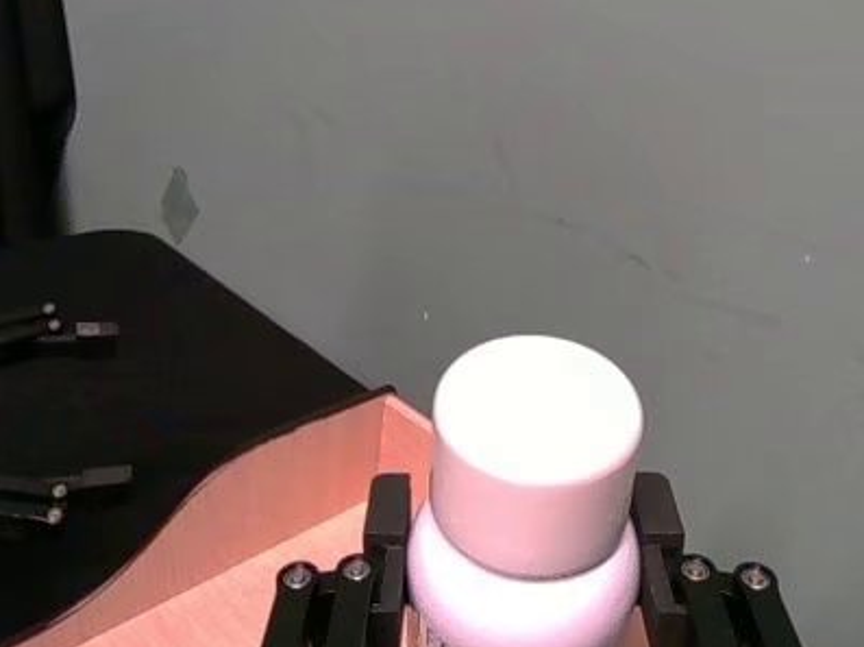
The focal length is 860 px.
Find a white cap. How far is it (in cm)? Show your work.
Pixel: (534, 428)
Edges: (533, 578), (540, 336)
Span in the image = sqrt((540 - 533)^2 + (578 - 336)^2) = 242 px
Real span ≈ 3.9 cm
Depth = focal length * real span / span in the image = 860 * 3.9 / 242 = 13.9 cm
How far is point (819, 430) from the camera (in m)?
0.399
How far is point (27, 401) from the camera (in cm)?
56.8
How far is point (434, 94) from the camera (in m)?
0.537
